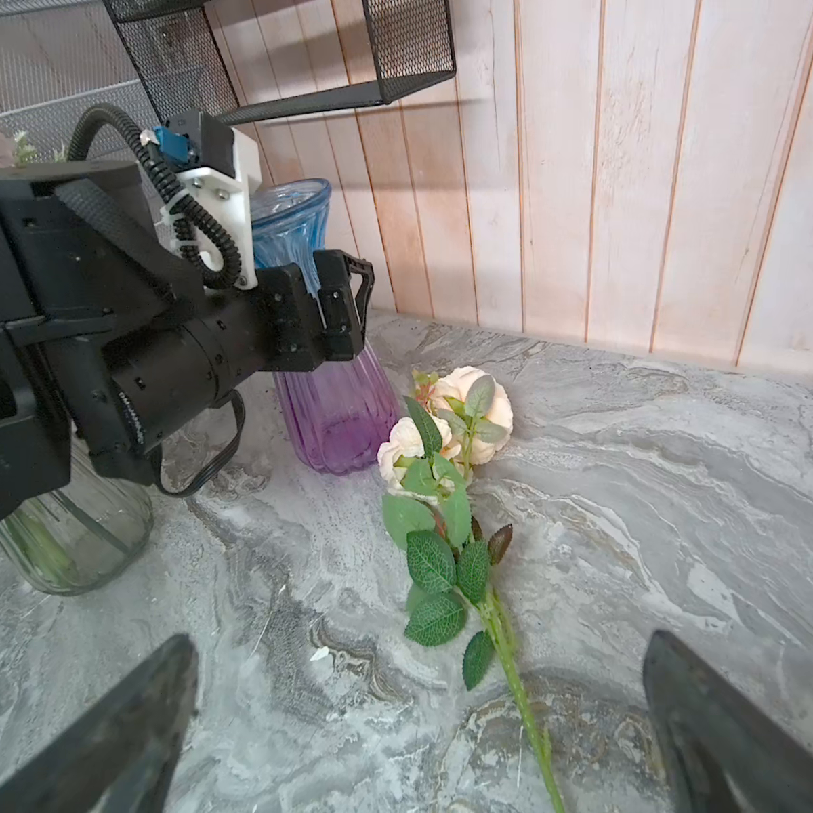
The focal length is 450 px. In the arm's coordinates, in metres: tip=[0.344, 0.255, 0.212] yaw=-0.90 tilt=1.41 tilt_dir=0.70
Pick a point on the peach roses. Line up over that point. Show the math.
Peach roses: pixel (460, 414)
Where the gripper would land: below the image
Error right in the image ~ 0.012 m
Error up in the image ~ 0.258 m
Image right, in the arm's axes = (cos(yaw), sin(yaw)) = (cos(-0.90), sin(-0.90)) = (0.622, -0.783)
Image up, in the arm's axes = (-sin(yaw), cos(yaw)) = (0.783, 0.622)
Move = error right * image right + error up * image up = 0.012 * (0.622, -0.783) + 0.258 * (0.783, 0.622) = (0.209, 0.151) m
Goal = tip + move = (0.344, 0.255) + (0.209, 0.151) = (0.553, 0.406) m
Distance to move = sqrt(0.209**2 + 0.151**2) = 0.258 m
Lined up to begin with (within 0.02 m)? 0.258 >= 0.02, so no
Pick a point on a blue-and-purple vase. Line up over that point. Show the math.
Blue-and-purple vase: pixel (335, 408)
Where the gripper would land: below the image
Error right in the image ~ -0.088 m
Error up in the image ~ 0.254 m
Image right, in the arm's axes = (cos(yaw), sin(yaw)) = (cos(-0.90), sin(-0.90)) = (0.622, -0.783)
Image up, in the arm's axes = (-sin(yaw), cos(yaw)) = (0.783, 0.622)
Move = error right * image right + error up * image up = -0.088 * (0.622, -0.783) + 0.254 * (0.783, 0.622) = (0.144, 0.227) m
Goal = tip + move = (0.344, 0.255) + (0.144, 0.227) = (0.488, 0.482) m
Distance to move = sqrt(0.144**2 + 0.227**2) = 0.269 m
Lined up to begin with (within 0.02 m)? 0.269 >= 0.02, so no
